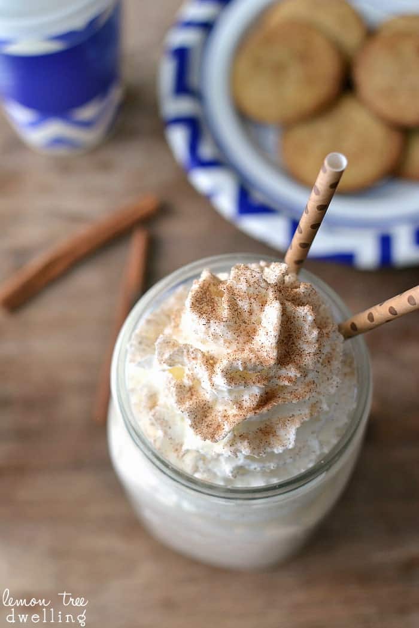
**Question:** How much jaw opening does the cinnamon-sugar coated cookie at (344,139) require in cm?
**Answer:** 5.8 centimetres wide.

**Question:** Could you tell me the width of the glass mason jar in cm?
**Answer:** roughly 9.3 centimetres

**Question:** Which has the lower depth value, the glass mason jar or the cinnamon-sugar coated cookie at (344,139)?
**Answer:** That's the glass mason jar.

